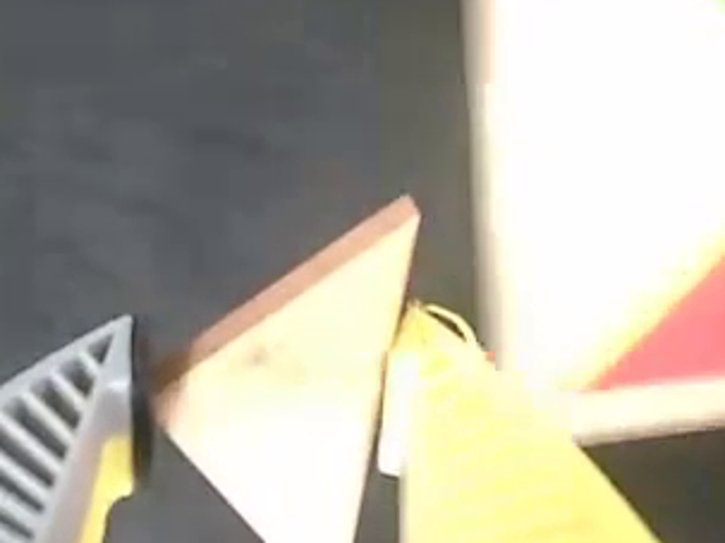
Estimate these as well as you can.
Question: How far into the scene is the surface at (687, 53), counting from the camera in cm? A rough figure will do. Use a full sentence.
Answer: Seen from the camera, the surface at (687, 53) lies at a depth of 19 cm.

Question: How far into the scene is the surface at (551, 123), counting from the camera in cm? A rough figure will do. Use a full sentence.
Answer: Seen from the camera, the surface at (551, 123) lies at a depth of 19 cm.

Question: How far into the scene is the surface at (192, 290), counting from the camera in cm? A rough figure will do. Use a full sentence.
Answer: Seen from the camera, the surface at (192, 290) lies at a depth of 21 cm.

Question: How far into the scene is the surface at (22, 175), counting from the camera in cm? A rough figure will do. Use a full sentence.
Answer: Seen from the camera, the surface at (22, 175) lies at a depth of 19 cm.

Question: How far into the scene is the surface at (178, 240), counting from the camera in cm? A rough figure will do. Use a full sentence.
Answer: Seen from the camera, the surface at (178, 240) lies at a depth of 20 cm.

